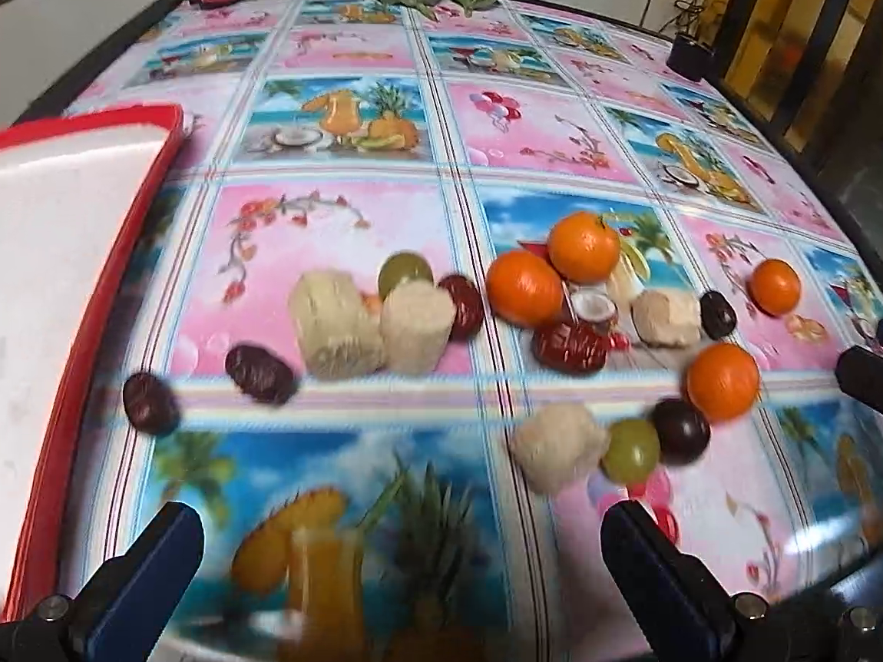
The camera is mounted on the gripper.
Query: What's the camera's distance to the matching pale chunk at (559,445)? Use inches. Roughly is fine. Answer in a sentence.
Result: The depth of the matching pale chunk at (559,445) is 6 in.
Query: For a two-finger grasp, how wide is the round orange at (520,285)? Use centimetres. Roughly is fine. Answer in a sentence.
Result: A gripper closing on the round orange at (520,285) needs an opening of about 3 cm.
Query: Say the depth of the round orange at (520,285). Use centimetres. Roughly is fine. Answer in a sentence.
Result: The round orange at (520,285) appears at a camera distance of 18 cm.
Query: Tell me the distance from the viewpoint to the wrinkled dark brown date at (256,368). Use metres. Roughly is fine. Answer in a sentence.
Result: In this image, the depth of the wrinkled dark brown date at (256,368) is roughly 0.16 m.
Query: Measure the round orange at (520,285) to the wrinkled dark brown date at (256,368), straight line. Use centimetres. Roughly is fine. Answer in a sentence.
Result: distance from the round orange at (520,285) to the wrinkled dark brown date at (256,368) is roughly 11 cm
